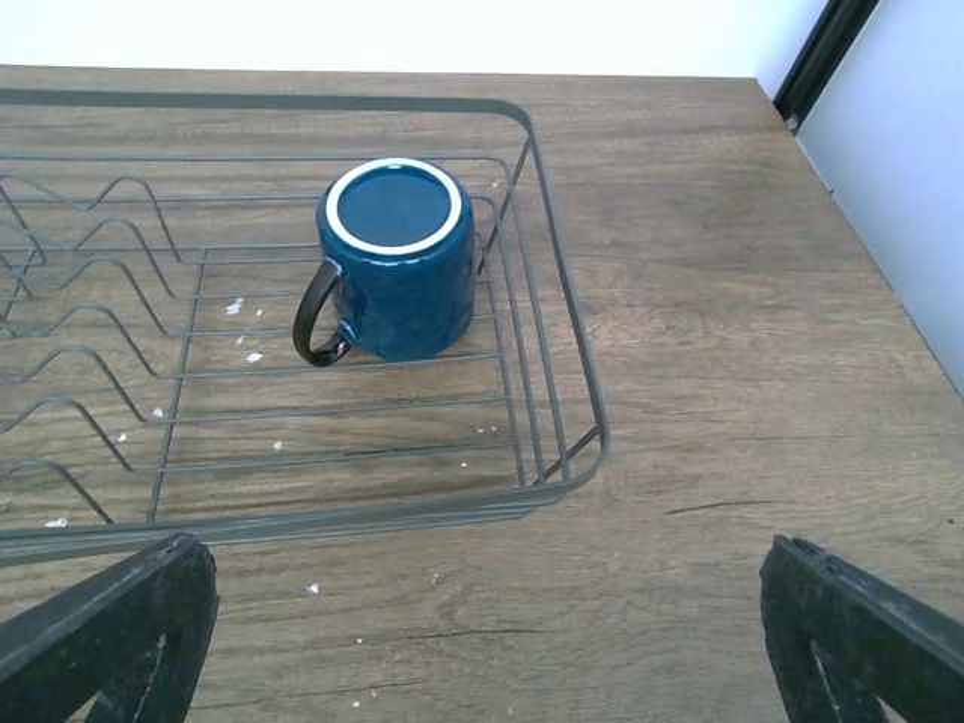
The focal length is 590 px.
Which direction, right or left, would you tug the dish rack at pixel (166, 413) to get it nearer the middle of the image? Answer in JSON.
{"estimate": "right"}
Which way does the dish rack at pixel (166, 413) travel if it's shoved inward, toward the photo's middle, left or right? Answer in JSON.
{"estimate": "right"}
